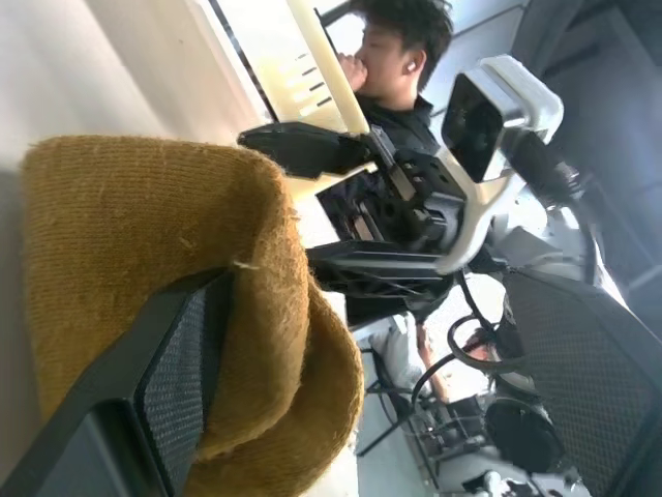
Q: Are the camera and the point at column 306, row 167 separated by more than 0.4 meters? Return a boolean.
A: false
